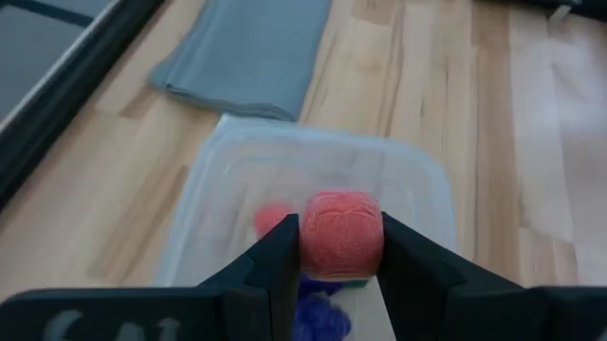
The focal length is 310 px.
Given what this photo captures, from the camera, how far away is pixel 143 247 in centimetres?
20.3

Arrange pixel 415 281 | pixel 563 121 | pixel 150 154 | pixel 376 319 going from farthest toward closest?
pixel 563 121, pixel 150 154, pixel 376 319, pixel 415 281

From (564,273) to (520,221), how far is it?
0.148 feet

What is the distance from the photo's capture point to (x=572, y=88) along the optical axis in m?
0.310

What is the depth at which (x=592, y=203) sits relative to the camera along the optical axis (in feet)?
0.828

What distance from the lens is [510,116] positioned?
0.286m

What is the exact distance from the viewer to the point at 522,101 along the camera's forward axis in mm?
296

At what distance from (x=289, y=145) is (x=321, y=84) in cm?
7.2

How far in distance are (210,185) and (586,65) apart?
40.5 centimetres

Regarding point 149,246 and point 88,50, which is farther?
point 88,50

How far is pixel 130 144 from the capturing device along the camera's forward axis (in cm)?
23.5

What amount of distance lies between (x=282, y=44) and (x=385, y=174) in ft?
0.492

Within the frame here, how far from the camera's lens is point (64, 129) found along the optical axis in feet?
0.768

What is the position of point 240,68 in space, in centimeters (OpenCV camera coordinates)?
(-5.6, -8.9, 25.9)

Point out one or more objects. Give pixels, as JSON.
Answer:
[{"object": "clear tupperware", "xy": [313, 142]}]

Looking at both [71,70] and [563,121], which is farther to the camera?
[563,121]

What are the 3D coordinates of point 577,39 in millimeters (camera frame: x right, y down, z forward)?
(308, -153, 346)

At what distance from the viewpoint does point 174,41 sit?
285mm
